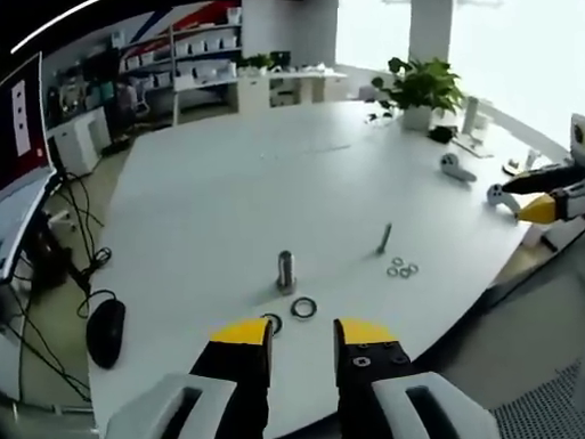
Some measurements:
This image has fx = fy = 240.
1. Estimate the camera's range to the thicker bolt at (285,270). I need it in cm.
Approximately 30.5 cm.
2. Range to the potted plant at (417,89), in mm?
Somewhere near 795 mm.
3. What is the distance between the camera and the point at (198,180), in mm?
Estimated at 576 mm.
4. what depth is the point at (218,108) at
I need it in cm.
It's roughly 427.3 cm from the lens.
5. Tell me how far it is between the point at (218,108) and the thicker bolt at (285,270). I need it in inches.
I'd say 188.5 in.
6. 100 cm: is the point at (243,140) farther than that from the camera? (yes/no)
no
